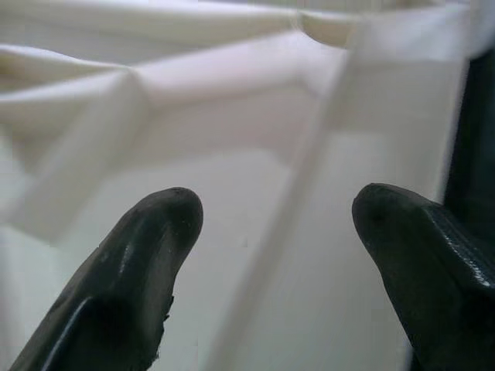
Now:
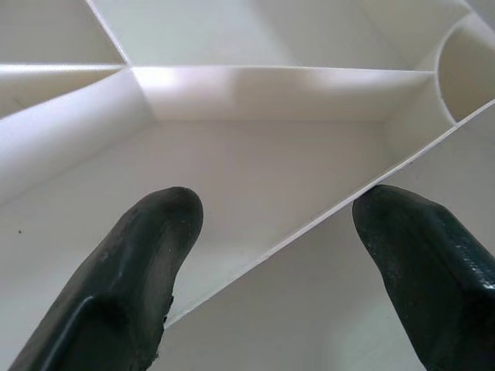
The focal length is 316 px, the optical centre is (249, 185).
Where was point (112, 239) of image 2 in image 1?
on the gripper
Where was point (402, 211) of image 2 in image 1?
on the gripper
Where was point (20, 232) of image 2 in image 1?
out of view
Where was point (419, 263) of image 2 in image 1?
on the gripper
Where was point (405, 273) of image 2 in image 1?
on the gripper
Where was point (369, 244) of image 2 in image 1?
on the gripper
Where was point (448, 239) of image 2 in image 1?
on the gripper
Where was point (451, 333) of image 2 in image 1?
on the gripper
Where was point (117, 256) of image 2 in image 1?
on the gripper
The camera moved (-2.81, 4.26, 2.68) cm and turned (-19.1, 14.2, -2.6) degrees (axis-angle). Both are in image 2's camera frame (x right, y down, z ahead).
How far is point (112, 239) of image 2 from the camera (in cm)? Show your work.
Same point in image 1: it moves with the camera, so can't triangulate
Depth by eye ~ 6.4 cm
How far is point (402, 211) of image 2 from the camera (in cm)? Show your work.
Same point in image 1: it moves with the camera, so can't triangulate
Depth by eye ~ 7.6 cm
